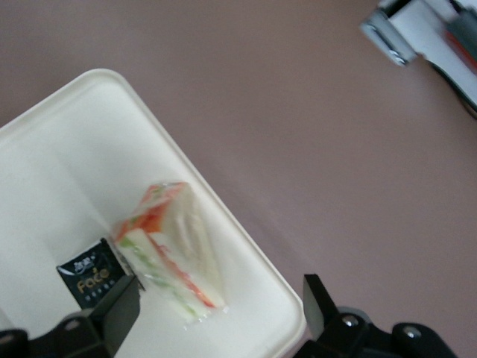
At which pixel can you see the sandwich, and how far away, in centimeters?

(175, 246), 25 cm

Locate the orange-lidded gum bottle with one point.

I'd need a view that shows the orange-lidded gum bottle, and this one doesn't.

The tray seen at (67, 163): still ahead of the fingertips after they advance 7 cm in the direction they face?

yes

